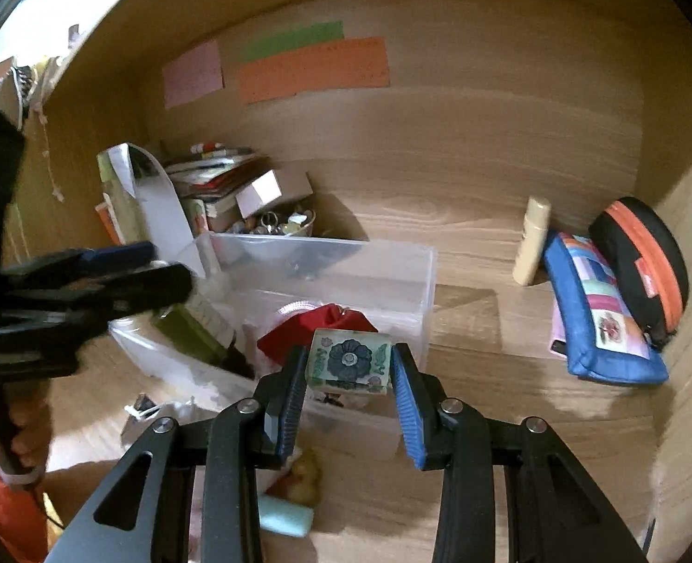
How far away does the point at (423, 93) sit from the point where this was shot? 25.6 cm
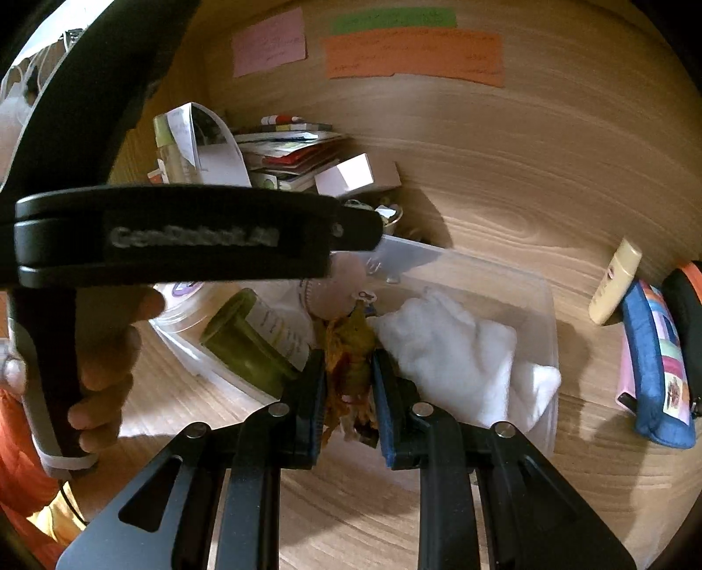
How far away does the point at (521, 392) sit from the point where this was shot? 9.9 cm
